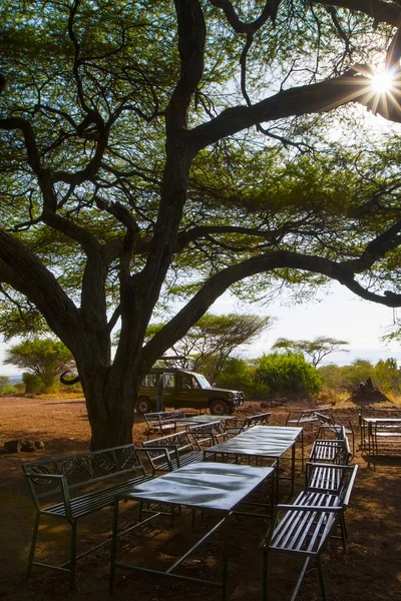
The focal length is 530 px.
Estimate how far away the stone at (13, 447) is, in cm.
961.7
